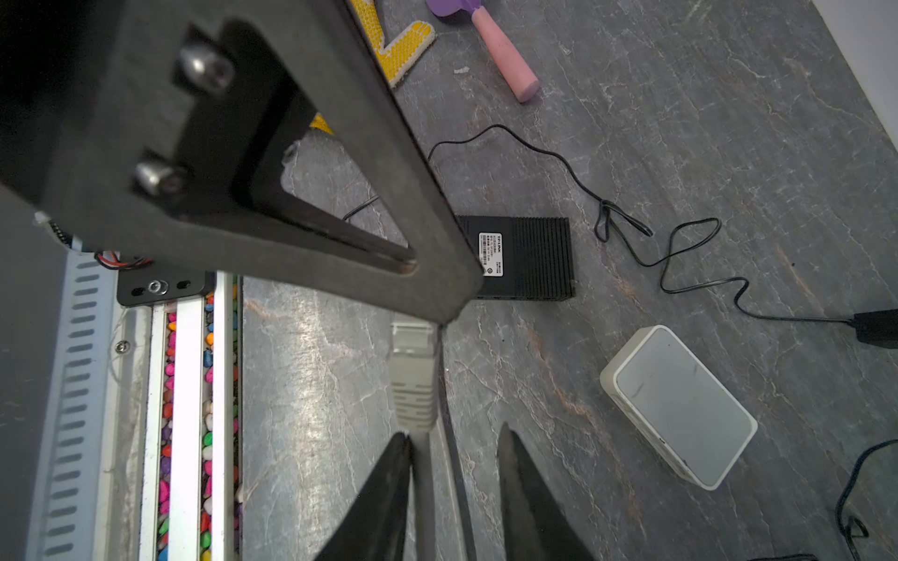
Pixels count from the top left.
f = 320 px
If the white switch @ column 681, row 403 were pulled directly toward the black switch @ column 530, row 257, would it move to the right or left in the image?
left
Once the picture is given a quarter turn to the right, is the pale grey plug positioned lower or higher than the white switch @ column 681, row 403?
higher
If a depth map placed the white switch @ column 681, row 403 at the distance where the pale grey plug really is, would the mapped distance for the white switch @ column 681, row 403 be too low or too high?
too low
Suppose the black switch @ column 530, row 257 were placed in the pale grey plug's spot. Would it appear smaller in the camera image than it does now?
no
